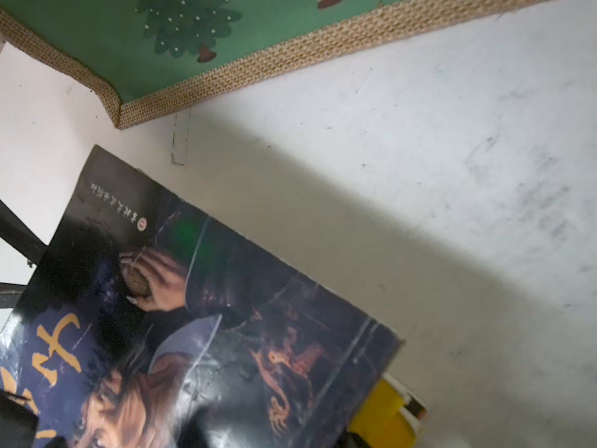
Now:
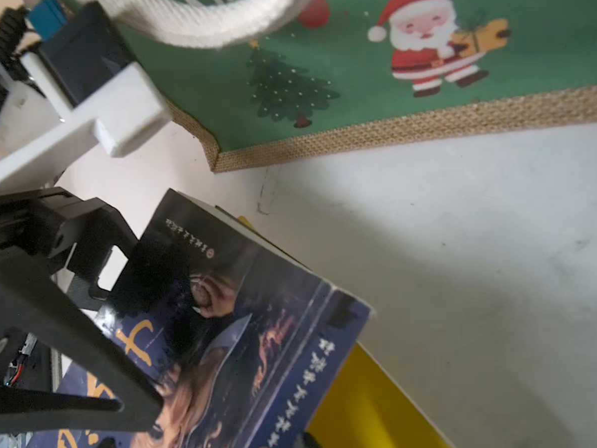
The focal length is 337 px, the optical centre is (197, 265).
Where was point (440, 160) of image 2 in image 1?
[351, 76]
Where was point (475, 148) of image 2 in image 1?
[383, 58]
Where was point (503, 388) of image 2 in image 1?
[435, 300]
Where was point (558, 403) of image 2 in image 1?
[486, 304]
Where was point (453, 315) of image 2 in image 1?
[380, 237]
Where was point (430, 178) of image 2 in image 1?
[343, 97]
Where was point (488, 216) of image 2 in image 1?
[403, 128]
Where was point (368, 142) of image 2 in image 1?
[277, 67]
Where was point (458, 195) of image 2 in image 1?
[372, 110]
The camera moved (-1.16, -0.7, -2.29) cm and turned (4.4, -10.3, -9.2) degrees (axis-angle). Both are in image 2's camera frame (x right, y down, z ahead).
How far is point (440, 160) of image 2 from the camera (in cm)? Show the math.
In image 1: (351, 76)
Lens distortion: small, but non-square pixels can throw off triangulation
Estimated depth ≈ 17.3 cm
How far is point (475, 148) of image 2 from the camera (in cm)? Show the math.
In image 1: (383, 58)
Lens distortion: small, but non-square pixels can throw off triangulation
Estimated depth ≈ 16.5 cm
